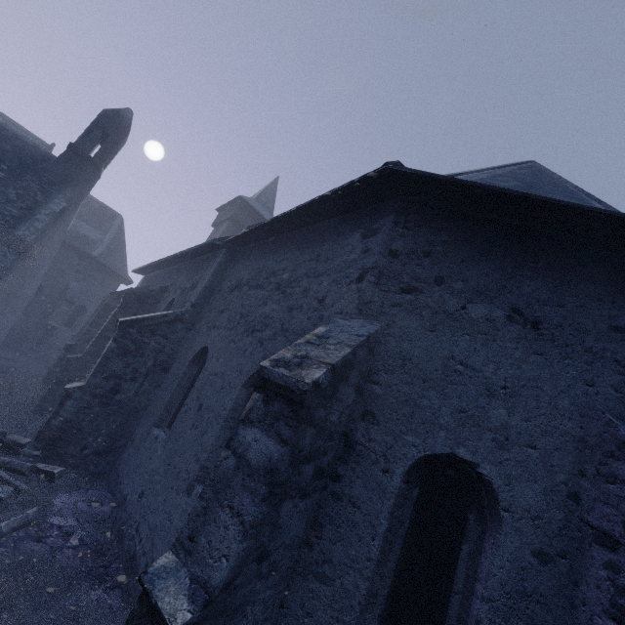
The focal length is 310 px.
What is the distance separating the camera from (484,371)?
3.77 m

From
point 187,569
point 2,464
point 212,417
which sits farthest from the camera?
point 2,464

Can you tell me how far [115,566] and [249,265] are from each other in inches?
251

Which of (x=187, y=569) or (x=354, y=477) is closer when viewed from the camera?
(x=187, y=569)

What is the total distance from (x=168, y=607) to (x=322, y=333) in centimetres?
273

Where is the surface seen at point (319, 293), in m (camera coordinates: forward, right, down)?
(5.12, 0.12, -0.31)

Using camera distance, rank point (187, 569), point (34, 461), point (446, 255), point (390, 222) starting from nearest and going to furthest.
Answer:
1. point (187, 569)
2. point (446, 255)
3. point (390, 222)
4. point (34, 461)

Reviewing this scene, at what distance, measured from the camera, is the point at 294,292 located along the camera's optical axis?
5738 millimetres

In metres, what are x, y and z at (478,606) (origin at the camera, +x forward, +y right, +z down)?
(3.01, 1.59, 2.83)

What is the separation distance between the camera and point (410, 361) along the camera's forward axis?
3.94 meters

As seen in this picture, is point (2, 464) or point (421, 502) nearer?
point (421, 502)

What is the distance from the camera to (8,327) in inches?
674

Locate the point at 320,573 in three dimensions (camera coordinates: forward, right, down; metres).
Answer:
(3.27, 0.09, 2.73)

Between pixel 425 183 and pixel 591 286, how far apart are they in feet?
8.14

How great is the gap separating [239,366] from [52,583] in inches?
156

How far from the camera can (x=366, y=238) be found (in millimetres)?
4977

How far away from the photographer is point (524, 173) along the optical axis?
667cm

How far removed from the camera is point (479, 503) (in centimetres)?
343

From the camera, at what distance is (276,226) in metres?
7.16

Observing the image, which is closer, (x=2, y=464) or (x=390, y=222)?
(x=390, y=222)

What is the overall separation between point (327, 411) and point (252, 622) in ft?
6.38

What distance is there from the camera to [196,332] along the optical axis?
27.5 feet

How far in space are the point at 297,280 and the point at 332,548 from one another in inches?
160
